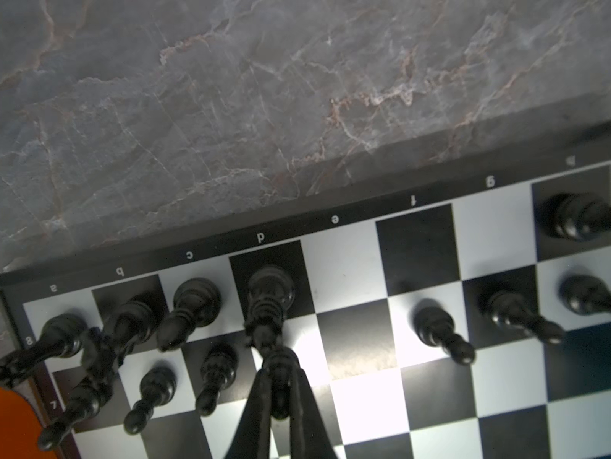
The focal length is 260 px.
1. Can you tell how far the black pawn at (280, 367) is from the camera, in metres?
~0.091 metres
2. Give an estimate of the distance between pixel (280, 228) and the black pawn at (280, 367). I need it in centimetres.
~4.9 centimetres
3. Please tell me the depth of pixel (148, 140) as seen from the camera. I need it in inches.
~4.5 inches
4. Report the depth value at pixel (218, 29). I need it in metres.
~0.111 metres
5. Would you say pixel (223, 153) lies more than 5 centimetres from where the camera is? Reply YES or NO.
YES
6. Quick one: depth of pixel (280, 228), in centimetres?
~10.7 centimetres
